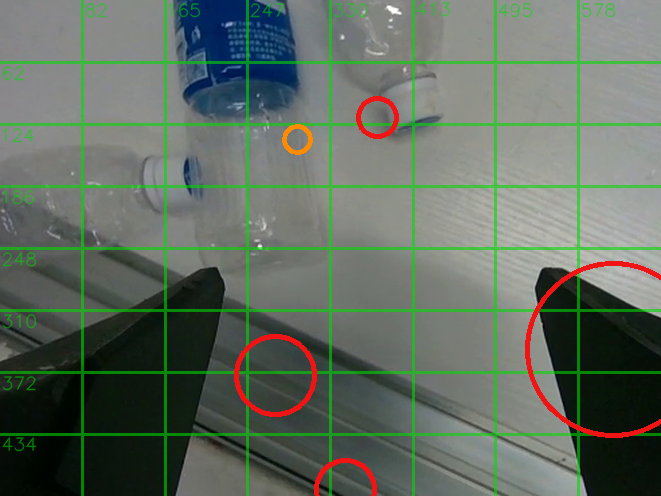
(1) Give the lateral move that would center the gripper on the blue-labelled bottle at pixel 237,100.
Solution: 7.4 centimetres left
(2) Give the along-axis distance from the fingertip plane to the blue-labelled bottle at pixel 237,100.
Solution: 14.3 centimetres
